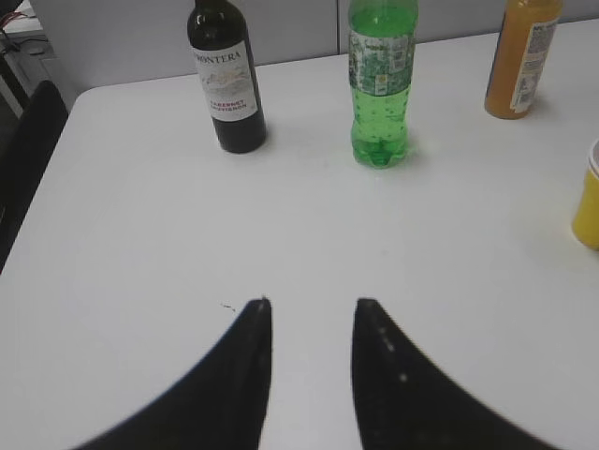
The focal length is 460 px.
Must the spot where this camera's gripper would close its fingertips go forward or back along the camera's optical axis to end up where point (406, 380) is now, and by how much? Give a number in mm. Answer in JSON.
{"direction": "back", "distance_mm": 40}

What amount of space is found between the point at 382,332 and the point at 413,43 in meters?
0.385

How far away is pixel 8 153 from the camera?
59.0cm

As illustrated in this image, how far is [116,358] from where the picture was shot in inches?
15.05

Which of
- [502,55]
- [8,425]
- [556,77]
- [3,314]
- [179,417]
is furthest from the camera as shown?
[556,77]

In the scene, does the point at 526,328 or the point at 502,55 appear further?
the point at 502,55

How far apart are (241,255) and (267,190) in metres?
0.093

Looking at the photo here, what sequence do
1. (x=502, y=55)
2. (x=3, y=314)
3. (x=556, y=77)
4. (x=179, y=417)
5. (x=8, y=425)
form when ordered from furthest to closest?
(x=556, y=77), (x=502, y=55), (x=3, y=314), (x=8, y=425), (x=179, y=417)

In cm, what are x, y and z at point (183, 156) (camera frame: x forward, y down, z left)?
(56.6, -6.9, 14.6)

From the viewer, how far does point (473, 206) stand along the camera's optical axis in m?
0.472

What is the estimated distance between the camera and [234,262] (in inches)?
17.51

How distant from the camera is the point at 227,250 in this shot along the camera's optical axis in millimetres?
455

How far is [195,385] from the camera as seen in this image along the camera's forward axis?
0.078 m

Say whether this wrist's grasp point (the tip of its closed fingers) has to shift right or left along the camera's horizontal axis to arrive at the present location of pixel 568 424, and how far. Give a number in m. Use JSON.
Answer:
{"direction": "right", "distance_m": 0.183}

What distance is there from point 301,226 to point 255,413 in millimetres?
380

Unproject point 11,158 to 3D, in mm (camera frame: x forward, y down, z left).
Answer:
(591, -67, 371)

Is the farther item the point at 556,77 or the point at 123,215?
the point at 556,77

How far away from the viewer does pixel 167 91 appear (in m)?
0.674

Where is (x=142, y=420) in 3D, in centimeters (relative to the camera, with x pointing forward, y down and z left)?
(6.7, 3.0, 2.3)

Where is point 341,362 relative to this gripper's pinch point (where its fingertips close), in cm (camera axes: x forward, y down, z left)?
(24.6, 8.7, -2.8)

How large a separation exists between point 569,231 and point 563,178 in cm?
7.6

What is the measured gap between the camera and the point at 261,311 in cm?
10.8

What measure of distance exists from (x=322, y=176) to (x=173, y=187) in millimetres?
171

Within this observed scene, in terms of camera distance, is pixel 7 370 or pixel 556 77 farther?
pixel 556 77

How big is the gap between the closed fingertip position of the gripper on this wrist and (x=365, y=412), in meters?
0.025

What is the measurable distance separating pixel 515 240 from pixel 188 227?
1.061 feet

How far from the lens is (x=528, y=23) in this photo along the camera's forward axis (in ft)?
1.546
